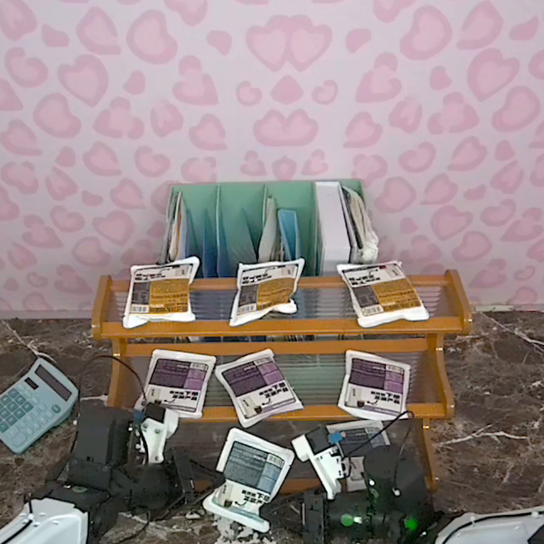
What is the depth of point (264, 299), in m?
0.808
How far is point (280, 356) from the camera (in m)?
1.082
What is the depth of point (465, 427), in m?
1.066
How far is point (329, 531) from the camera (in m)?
0.796
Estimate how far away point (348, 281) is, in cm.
84.8
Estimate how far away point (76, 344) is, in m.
1.193
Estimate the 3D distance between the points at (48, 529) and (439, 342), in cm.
61.0
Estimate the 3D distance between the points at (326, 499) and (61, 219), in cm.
69.0
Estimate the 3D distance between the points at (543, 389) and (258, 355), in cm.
54.5
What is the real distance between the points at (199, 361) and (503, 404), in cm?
54.9
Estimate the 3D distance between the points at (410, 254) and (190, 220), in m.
0.423
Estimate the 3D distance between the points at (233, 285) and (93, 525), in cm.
36.3
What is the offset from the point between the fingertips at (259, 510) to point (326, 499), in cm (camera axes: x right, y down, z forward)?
8.5, -2.7, -5.7
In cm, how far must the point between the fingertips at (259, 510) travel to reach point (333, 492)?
11.2
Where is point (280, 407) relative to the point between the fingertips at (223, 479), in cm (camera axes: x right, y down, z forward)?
8.1, -9.9, 1.9
